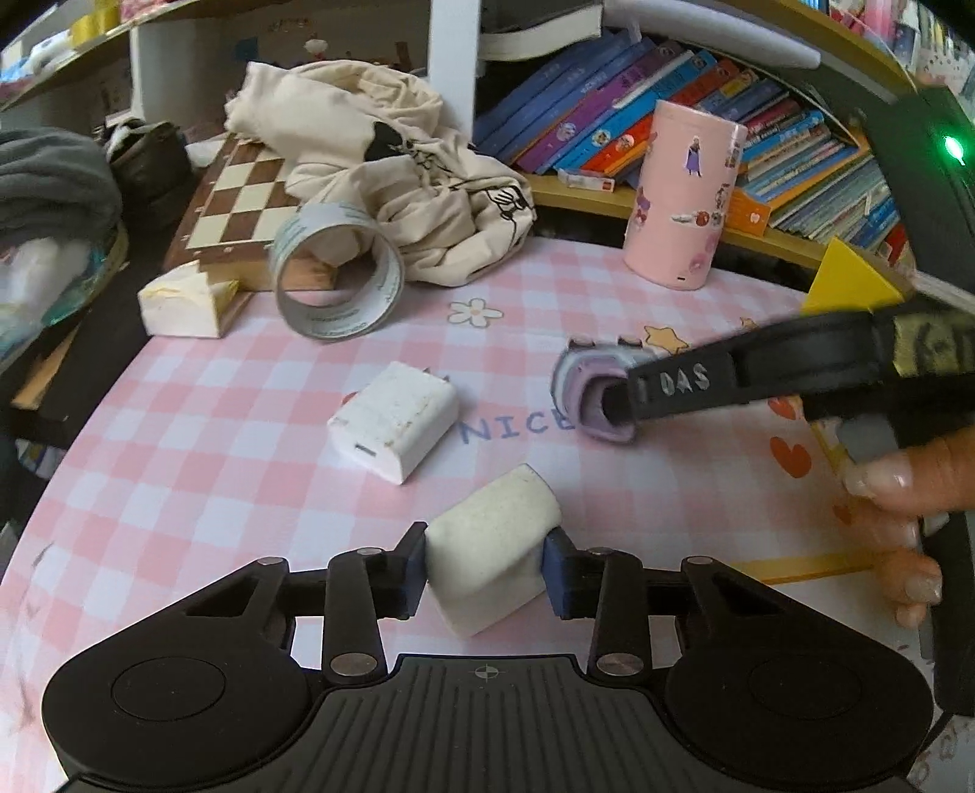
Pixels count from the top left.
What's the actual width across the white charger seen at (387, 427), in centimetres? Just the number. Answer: 5.7
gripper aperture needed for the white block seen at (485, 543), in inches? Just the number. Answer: 1.9
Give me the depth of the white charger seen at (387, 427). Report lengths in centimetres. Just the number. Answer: 20.2
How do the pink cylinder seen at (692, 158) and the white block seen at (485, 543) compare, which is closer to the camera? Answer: white block
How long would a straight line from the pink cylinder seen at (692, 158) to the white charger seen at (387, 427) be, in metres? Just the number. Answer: 0.311
